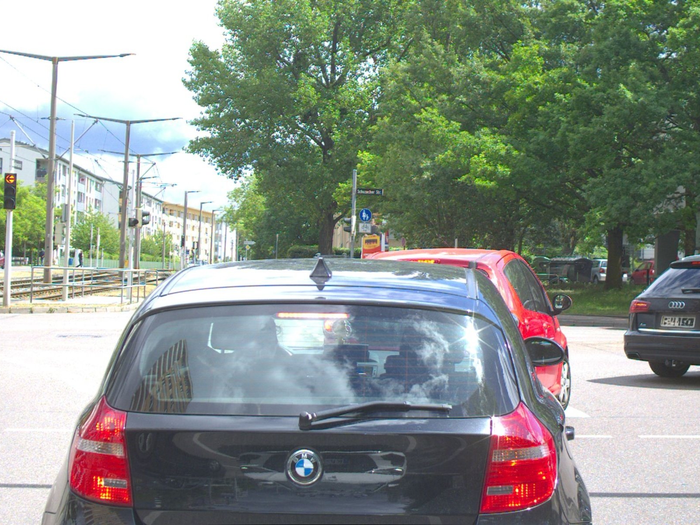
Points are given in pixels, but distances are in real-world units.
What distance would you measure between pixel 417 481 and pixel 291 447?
1.18 feet

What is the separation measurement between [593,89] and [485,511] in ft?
128

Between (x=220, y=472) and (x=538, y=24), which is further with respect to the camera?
(x=538, y=24)

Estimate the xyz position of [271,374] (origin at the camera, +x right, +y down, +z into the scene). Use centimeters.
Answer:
(-30, 43, 575)

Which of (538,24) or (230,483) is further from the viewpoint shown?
(538,24)

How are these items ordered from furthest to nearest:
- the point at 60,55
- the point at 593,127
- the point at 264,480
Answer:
the point at 60,55
the point at 593,127
the point at 264,480

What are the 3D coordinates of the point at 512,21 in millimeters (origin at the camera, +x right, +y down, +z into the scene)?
(5737, -8428, 52905)

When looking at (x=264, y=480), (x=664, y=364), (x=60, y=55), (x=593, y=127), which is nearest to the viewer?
(x=264, y=480)

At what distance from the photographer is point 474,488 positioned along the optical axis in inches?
162

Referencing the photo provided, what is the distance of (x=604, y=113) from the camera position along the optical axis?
45.6 m

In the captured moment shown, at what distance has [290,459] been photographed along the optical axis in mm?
4089

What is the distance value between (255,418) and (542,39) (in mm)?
44465

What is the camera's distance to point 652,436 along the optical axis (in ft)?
38.9

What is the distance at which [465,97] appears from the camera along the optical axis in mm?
51613

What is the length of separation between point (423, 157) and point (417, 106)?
7079mm

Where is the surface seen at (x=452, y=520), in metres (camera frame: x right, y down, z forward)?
(0.28, 0.70, 4.07)

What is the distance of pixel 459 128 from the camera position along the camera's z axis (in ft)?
147

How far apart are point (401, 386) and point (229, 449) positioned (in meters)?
0.65

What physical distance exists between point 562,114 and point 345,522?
40.8 meters

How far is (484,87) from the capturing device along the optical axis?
1903 inches

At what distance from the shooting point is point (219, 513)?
13.6 ft

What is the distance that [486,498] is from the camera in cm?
409

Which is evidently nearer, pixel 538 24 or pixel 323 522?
pixel 323 522
